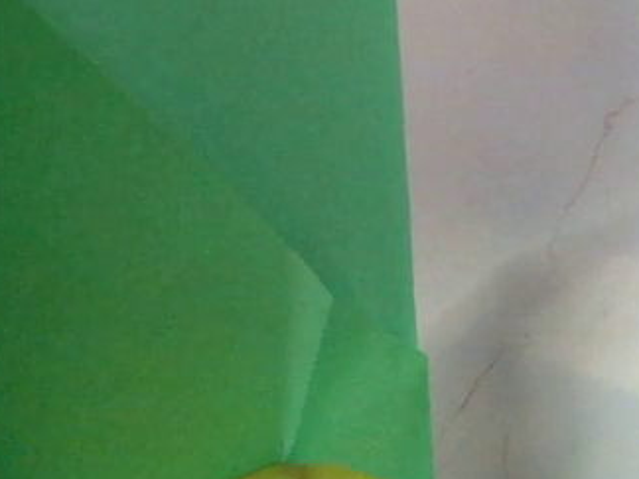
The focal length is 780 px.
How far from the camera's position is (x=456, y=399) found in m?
0.12

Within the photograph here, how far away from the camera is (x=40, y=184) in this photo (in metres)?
0.06

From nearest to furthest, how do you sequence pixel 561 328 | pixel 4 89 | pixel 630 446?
pixel 4 89 → pixel 561 328 → pixel 630 446

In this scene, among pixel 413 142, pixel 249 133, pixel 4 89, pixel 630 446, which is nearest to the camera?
pixel 4 89

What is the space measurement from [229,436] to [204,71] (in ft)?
0.13

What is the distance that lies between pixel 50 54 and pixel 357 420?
62mm

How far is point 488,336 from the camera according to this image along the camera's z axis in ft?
0.42

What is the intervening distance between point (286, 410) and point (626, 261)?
0.10 m

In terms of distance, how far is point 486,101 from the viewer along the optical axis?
0.372ft

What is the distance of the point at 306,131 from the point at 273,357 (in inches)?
1.01

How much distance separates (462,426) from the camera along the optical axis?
0.416 ft

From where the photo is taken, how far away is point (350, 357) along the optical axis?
0.10m

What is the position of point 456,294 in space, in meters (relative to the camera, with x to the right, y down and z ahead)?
(0.020, 0.008, 0.118)

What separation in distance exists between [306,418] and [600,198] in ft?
0.28

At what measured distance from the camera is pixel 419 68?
100 mm

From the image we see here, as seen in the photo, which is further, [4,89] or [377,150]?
[377,150]

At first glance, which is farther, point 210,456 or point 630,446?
point 630,446

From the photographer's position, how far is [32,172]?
0.204 feet

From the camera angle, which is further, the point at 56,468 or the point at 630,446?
the point at 630,446

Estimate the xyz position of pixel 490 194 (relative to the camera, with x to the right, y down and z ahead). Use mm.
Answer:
(26, -7, 119)

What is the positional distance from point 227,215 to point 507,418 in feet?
0.27

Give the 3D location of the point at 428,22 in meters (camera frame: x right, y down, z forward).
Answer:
(0.014, -0.028, 0.100)

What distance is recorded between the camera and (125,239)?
7.0 cm
